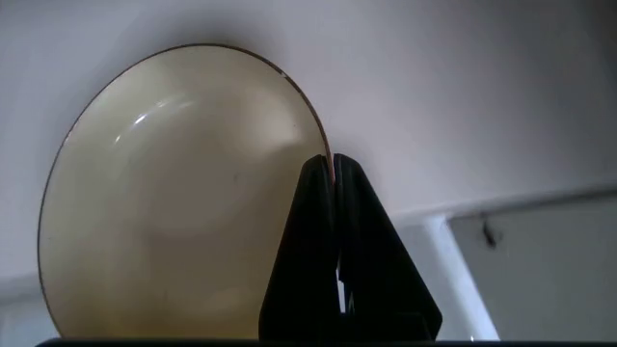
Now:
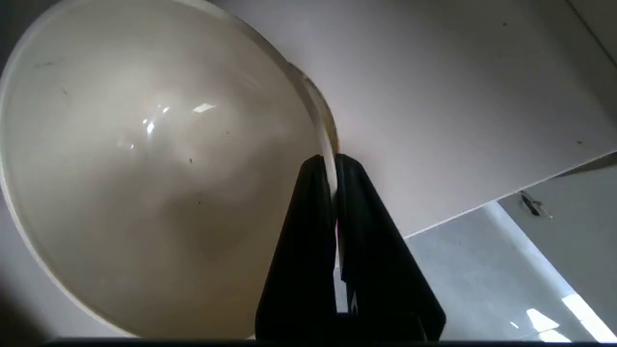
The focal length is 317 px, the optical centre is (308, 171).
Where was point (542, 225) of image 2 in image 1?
[491, 254]
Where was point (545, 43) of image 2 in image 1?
[583, 57]
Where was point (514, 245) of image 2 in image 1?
[444, 274]
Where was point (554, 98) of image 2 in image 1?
[577, 114]
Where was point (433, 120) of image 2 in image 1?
[451, 105]
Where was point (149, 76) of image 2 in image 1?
out of view
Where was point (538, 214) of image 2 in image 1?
[494, 246]
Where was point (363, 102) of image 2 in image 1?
[381, 67]
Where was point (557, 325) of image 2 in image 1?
out of view
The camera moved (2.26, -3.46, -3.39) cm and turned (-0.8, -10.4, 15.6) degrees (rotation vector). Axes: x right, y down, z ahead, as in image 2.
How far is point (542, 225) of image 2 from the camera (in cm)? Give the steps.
Same point in image 1: (491, 254)
Lens distortion: small
Corrected for the turn = (491, 254) rotated by (0.8, 10.4, -15.6) degrees = (595, 193)
Shift in x = 595 - 542 = 53 px
Pixels from centre = 595 - 308 = 287 px
Depth = (focal length × move right - pixels from centre × move ahead) / shift = (317 × 2.26 - 287 × (-3.39)) / 53 = (716.42 - (-972.93)) / 53 = 1689.35 / 53 = 31.9 cm
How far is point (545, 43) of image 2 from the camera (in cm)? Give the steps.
Same point in image 1: (583, 57)
Lens distortion: small
Corrected for the turn = (583, 57) rotated by (0.8, 10.4, -15.6) degrees = (652, -64)
Shift in x = 652 - 545 = 107 px
Pixels from centre = 652 - 308 = 344 px
Depth = (focal length × move right - pixels from centre × move ahead) / shift = (317 × 2.26 - 344 × (-3.39)) / 107 = (716.42 - (-1166.16)) / 107 = 1882.58 / 107 = 17.6 cm
